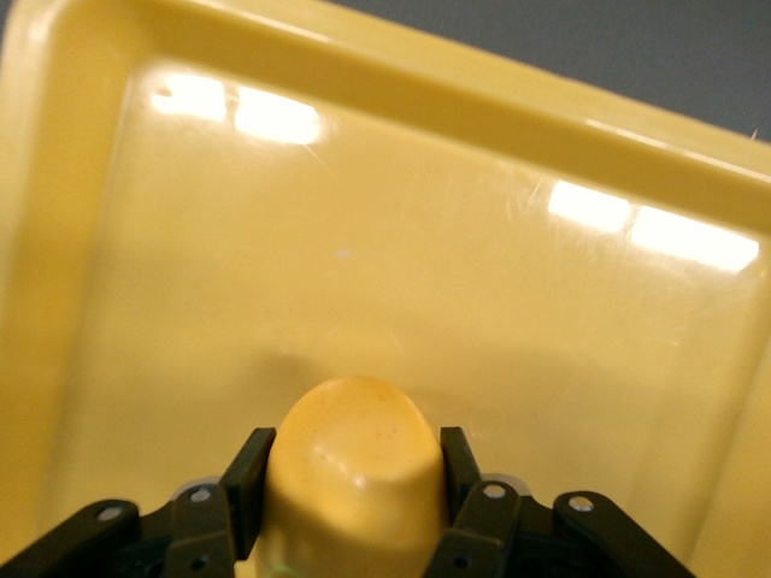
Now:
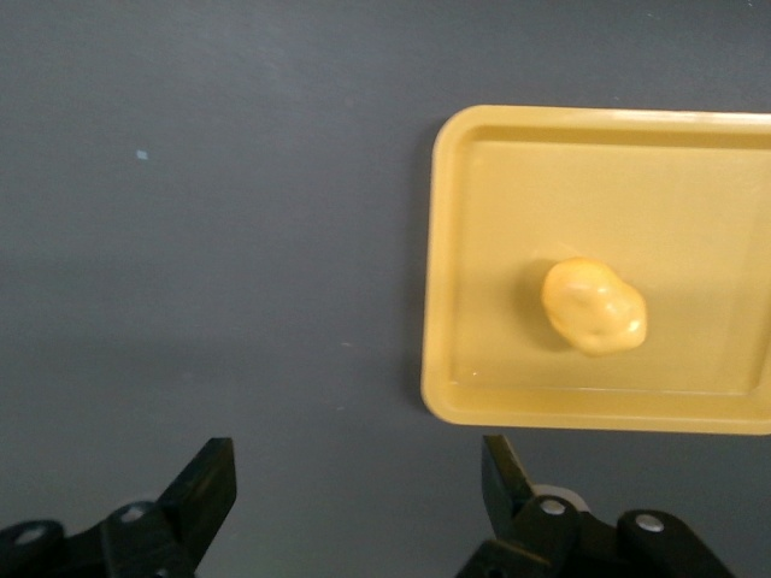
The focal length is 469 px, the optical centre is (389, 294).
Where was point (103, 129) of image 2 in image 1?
out of view
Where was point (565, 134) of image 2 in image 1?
[339, 78]
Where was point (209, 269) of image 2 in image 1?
out of view
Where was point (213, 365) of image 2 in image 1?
out of view
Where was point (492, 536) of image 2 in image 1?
on the gripper
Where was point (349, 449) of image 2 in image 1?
out of view
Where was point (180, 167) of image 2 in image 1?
out of view
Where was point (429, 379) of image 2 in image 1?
out of view
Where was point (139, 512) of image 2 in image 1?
on the gripper
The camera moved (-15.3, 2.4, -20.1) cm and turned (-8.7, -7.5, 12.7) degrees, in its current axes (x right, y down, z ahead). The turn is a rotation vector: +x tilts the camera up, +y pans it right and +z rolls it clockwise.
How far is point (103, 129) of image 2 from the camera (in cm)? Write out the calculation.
Same point in image 1: out of view, so can't triangulate
Depth by eye: about 38.1 cm
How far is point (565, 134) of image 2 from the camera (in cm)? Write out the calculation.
Same point in image 1: (339, 78)
Lens distortion: small
Without the rotation = (339, 78) rotated by (8.7, 7.5, -12.7) degrees = (341, 0)
Parallax in x = 341 - 565 = -224 px
Pixels from centre = 341 - 389 = -48 px
Depth = (focal length * move right - pixels from centre * move ahead) / parallax = (469 * (-15.3) - (-48) * (-20.1)) / (-224) = (-7175.7 - 964.8) / (-224) = -8140.5 / (-224) = 36.3 cm
